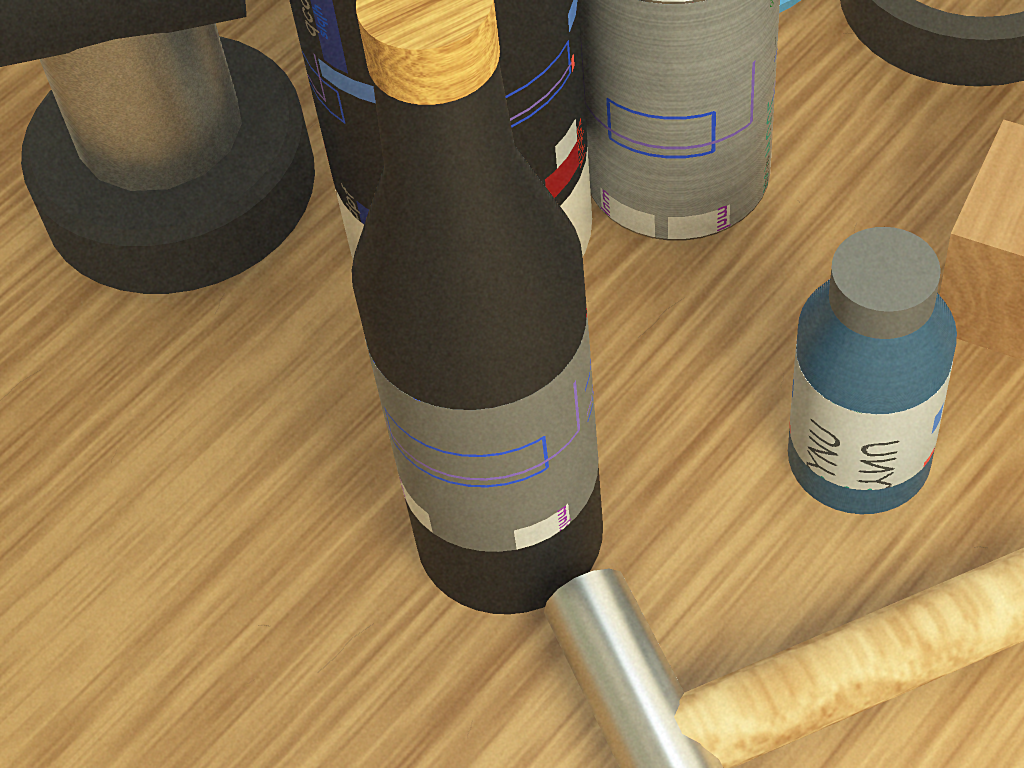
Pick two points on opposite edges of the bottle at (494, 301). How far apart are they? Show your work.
Real size ≈ 5.8 cm
Opposite edges: (359, 313), (585, 294)
Size in the image = √((585 - 359)² + (313 - 294)²) = 227 px
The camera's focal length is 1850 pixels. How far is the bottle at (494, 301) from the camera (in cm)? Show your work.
Distance from the camera = focal length · real size / size in the image = 1850 · 5.8 / 227 = 47.3 cm
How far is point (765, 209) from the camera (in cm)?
65.7
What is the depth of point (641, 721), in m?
0.52
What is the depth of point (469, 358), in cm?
46.0
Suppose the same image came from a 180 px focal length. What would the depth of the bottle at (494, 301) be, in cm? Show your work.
Distance from the camera = focal length · real size / size in the image = 180 · 5.8 / 227 = 4.6 cm
